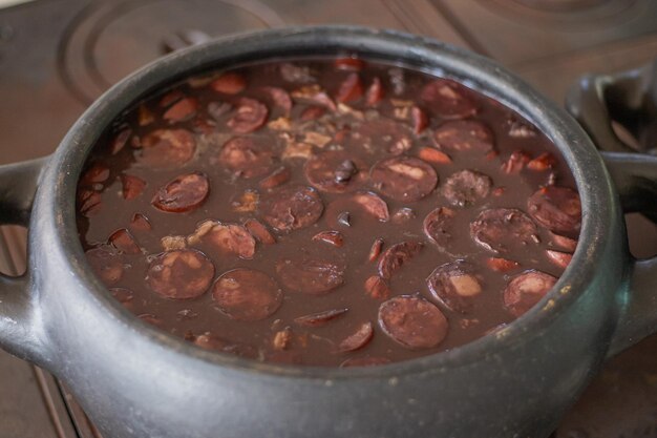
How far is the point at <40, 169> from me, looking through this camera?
70.8 cm
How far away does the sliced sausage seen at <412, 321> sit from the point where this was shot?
65.7 cm
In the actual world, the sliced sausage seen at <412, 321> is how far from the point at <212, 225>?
11.9 cm
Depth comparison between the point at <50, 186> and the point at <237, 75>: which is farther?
the point at <237, 75>
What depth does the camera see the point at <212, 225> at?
70.3 cm
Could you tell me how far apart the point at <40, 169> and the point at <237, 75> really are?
13.9 cm
